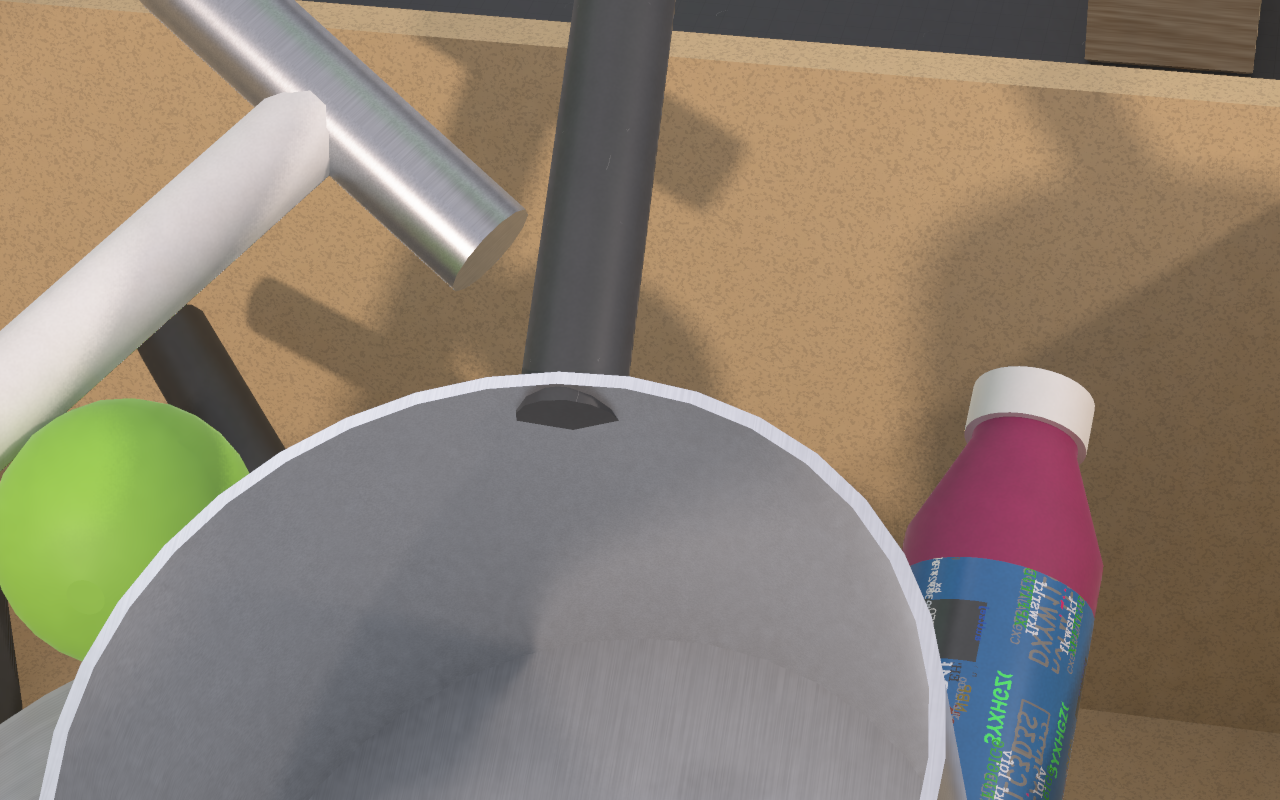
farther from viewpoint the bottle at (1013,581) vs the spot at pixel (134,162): The spot at pixel (134,162)
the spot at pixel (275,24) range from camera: 0.713 meters
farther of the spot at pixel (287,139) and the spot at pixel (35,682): The spot at pixel (35,682)
